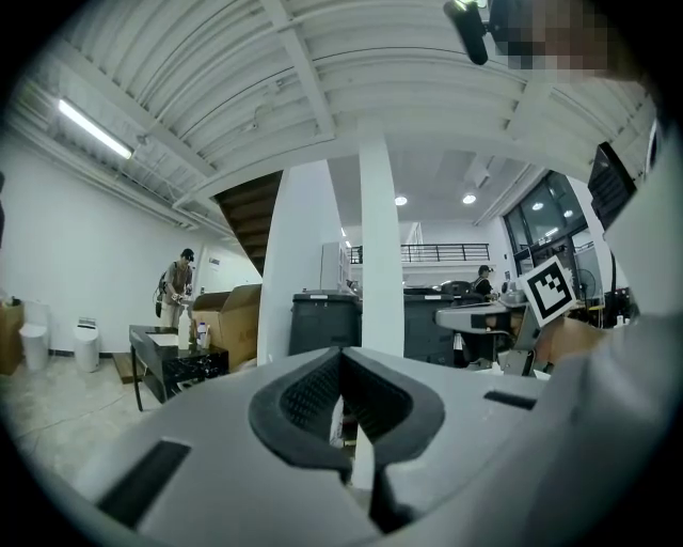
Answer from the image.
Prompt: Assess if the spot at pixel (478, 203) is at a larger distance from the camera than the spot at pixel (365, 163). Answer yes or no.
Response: Yes

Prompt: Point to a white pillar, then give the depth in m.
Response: (381, 247), 0.88 meters

